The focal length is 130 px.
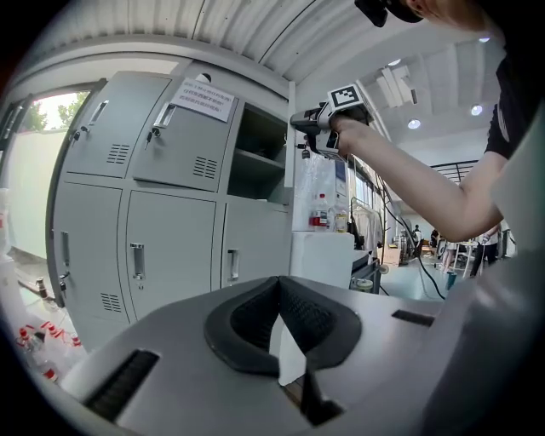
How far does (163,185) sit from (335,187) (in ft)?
5.62

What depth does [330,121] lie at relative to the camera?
0.22 metres

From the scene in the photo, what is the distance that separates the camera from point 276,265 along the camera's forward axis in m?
0.51

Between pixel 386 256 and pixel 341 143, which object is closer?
pixel 341 143

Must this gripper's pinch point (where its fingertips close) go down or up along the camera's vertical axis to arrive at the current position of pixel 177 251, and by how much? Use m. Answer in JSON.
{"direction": "down", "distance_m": 0.053}

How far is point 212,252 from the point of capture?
1.246 feet

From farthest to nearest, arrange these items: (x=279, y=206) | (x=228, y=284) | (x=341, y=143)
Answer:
1. (x=279, y=206)
2. (x=228, y=284)
3. (x=341, y=143)

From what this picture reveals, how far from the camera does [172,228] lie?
0.32 meters

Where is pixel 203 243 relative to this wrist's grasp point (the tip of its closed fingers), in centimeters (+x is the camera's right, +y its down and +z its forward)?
(-22.6, 3.2, 25.6)

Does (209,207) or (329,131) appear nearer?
(329,131)

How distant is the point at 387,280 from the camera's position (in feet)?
6.45

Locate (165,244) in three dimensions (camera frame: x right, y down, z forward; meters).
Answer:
(-0.314, 0.085, 0.303)

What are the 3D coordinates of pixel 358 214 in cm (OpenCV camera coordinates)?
(150.6, -2.5, 208.0)

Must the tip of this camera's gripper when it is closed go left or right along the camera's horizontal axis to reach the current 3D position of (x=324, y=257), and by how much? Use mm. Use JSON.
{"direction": "right", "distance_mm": 241}

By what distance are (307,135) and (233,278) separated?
50.6 cm

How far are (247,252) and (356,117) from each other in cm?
50.2

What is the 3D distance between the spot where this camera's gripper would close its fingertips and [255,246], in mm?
364

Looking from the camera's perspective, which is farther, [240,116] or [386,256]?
[386,256]

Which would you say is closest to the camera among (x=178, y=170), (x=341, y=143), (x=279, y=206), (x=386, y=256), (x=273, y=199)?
(x=341, y=143)

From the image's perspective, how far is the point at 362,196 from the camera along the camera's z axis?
295.0 cm

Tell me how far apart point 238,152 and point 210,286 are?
1.700ft

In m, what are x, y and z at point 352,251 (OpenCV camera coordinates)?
(0.545, 0.251, 0.795)

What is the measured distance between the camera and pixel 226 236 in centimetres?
40.3

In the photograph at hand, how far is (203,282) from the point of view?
35.7cm

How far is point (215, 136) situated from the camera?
38.5 centimetres

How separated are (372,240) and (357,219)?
484 mm

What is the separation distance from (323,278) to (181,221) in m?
0.67
